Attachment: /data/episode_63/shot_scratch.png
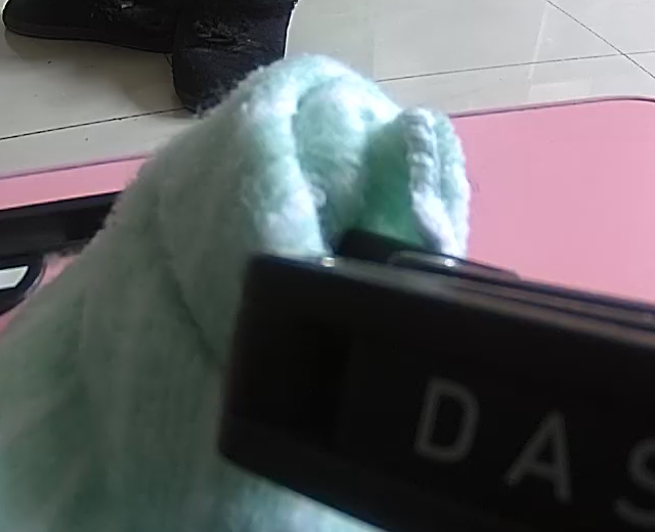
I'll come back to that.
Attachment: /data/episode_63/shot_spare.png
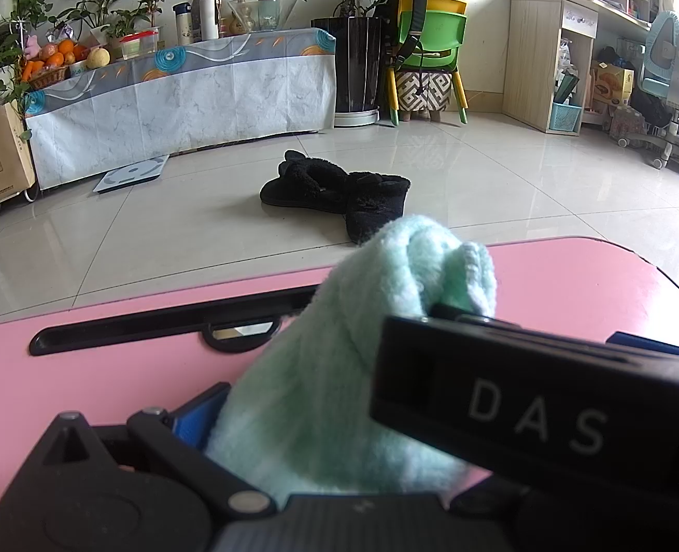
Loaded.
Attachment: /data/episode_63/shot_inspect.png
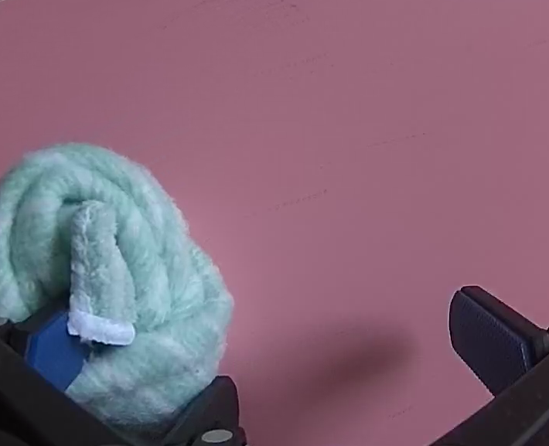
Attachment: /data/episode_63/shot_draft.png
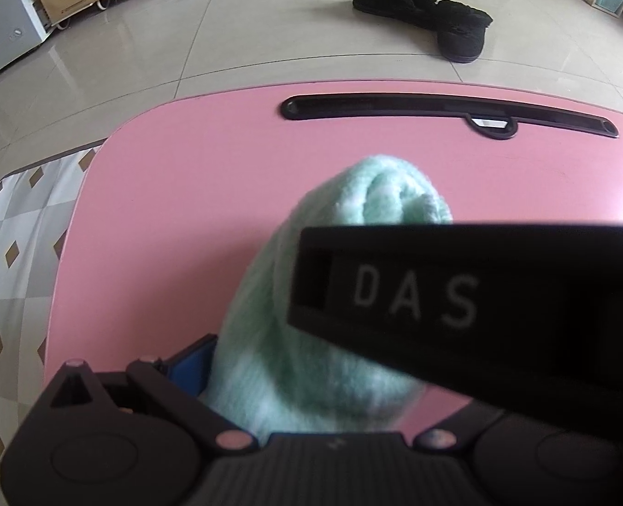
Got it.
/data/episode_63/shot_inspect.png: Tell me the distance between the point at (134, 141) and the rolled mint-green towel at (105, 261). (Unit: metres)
0.102 m
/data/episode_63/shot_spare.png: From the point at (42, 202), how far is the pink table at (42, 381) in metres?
1.403 m
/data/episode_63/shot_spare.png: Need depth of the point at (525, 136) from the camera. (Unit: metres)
1.478 m
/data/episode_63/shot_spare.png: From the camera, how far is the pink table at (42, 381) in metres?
0.161 m
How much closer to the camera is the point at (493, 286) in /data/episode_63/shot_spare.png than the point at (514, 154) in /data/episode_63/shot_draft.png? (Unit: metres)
0.083 m
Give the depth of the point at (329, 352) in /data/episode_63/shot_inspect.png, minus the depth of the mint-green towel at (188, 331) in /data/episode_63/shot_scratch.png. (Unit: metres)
0.069 m
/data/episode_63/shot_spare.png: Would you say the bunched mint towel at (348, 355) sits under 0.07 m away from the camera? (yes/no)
No
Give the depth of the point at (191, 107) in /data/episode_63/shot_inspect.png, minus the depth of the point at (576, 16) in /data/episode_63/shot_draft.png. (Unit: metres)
-0.621 m
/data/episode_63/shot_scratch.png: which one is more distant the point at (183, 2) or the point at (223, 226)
The point at (183, 2)
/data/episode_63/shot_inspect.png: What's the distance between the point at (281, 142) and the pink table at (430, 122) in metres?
0.052 m
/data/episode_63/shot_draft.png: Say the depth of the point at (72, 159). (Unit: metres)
0.573 m
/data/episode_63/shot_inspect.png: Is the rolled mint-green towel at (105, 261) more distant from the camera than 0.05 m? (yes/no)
Yes
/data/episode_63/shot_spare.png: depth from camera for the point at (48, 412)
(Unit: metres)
0.145 m
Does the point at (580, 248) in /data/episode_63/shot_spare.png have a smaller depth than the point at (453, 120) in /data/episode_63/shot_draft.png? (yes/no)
No
